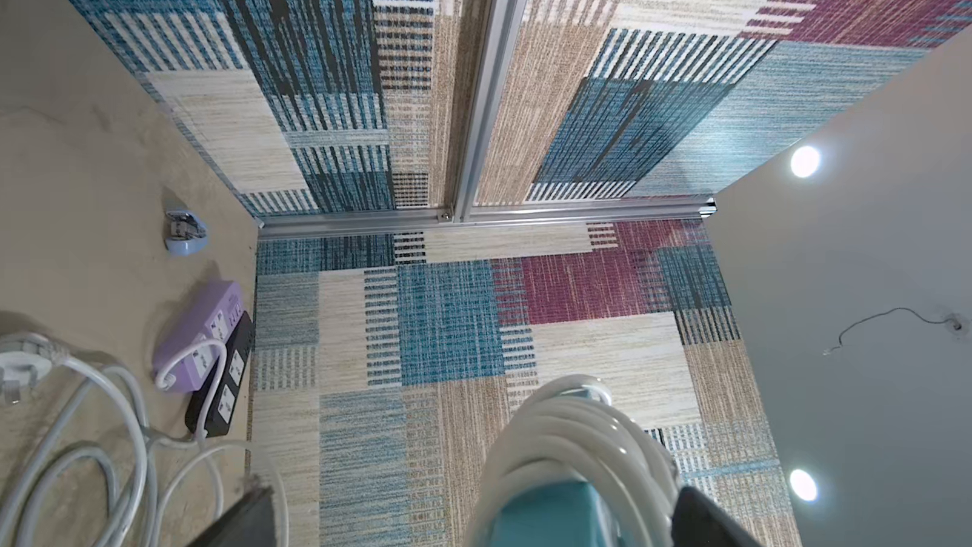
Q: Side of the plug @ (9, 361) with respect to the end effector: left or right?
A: left
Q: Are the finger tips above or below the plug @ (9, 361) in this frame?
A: below
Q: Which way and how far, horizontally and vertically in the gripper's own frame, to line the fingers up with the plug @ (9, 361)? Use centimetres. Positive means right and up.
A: (-28.3, -6.7)
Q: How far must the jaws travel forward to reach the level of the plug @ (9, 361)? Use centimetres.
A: 13.4
